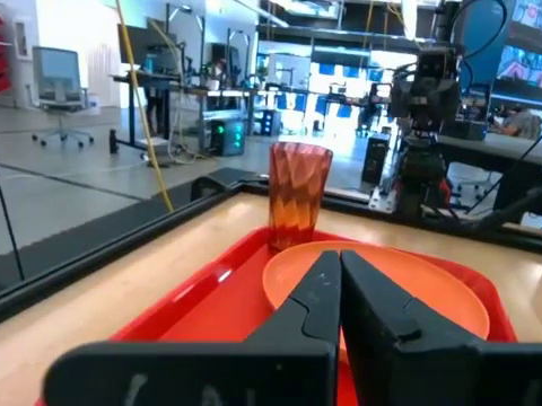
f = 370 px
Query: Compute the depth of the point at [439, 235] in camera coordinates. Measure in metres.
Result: Around 0.68 metres
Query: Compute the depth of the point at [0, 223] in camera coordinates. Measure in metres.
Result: Around 2.44 metres
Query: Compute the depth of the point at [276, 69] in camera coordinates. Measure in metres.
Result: Around 4.89 metres
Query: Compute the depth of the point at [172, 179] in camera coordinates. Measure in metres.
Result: Around 3.50 metres
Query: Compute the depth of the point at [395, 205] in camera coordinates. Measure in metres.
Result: Around 0.74 metres
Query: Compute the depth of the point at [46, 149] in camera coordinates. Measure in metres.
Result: Around 4.13 metres
